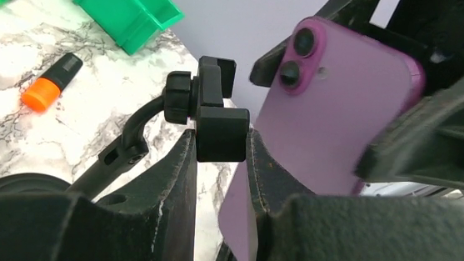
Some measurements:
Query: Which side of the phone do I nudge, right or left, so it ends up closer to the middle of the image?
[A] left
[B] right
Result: [B] right
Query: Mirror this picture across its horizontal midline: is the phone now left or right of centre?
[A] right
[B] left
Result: [A] right
